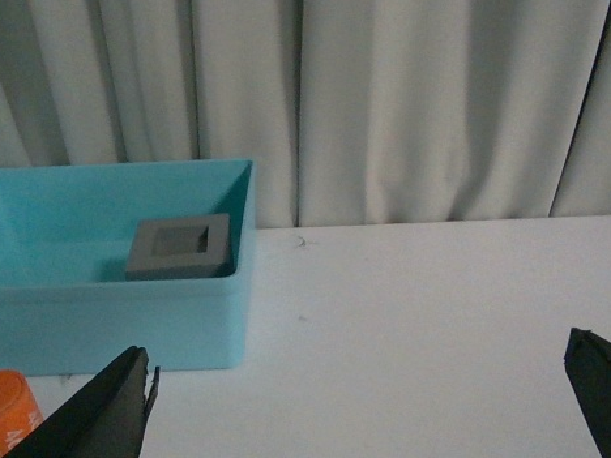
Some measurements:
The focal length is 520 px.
What's the camera's distance to the spot at pixel x=276, y=1? No need to be exact.
=> 0.52 metres.
If I'm looking through this camera, how far away is the spot at pixel x=358, y=82? No need to be exact.
=> 0.55 metres.
Which object, the spot at pixel x=492, y=437 or the spot at pixel x=534, y=142, has more distance to the camera?
=> The spot at pixel x=534, y=142.
